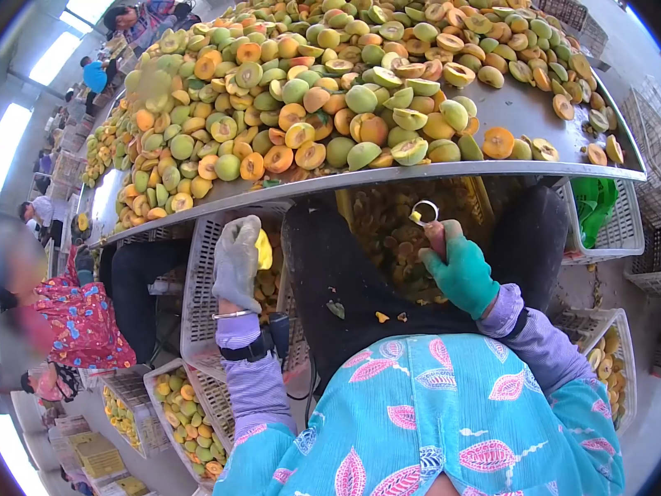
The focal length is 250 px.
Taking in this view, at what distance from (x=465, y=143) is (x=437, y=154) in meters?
0.06

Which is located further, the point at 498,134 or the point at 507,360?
the point at 498,134

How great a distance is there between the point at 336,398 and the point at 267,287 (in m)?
0.57

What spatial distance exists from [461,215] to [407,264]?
0.18 metres

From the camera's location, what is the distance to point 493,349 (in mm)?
230

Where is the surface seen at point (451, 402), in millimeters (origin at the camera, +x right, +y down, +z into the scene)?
(111, 140, 181)

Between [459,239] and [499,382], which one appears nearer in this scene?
[499,382]

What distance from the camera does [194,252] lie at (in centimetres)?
68.0

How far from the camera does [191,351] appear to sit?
66.3 cm

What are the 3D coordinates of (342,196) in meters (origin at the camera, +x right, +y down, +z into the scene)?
(0.029, -0.121, 0.592)

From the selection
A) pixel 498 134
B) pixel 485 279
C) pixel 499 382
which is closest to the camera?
pixel 499 382

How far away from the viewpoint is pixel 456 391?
7.47 inches

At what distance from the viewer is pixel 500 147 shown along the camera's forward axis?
0.34m

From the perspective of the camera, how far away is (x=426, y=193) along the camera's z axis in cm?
60.0

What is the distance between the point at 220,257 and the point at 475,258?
1.092ft

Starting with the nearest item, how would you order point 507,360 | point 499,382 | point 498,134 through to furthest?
point 499,382
point 507,360
point 498,134

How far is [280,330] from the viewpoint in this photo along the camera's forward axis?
1.163 feet

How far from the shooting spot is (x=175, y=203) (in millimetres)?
528

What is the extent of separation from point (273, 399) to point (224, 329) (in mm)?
125

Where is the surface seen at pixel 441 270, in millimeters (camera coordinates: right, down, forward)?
(140, 27, 298)

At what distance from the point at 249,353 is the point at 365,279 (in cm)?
23.0

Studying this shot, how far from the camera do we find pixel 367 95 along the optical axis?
1.246 feet
